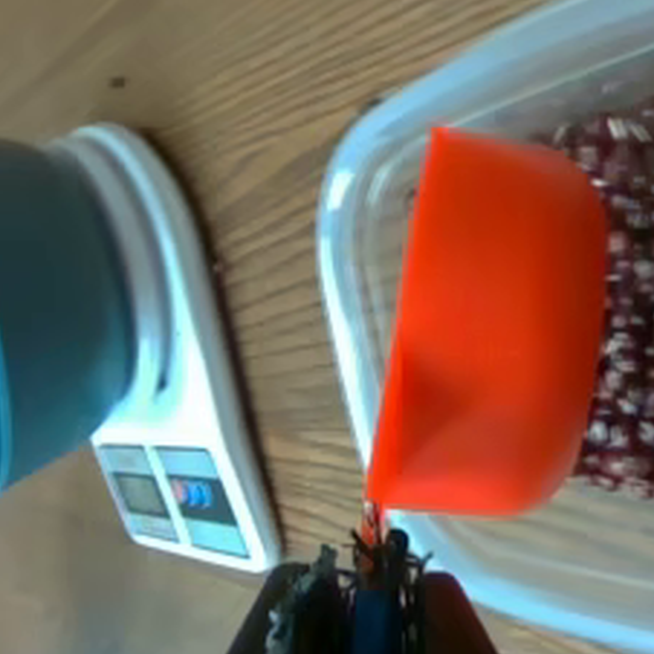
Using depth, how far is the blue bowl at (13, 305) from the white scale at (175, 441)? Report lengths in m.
0.116 meters.
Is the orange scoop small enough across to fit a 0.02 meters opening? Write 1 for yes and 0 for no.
0
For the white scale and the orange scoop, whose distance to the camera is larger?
The white scale.
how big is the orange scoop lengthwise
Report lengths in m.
0.060 meters.
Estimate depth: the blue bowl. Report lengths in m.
0.358 meters.
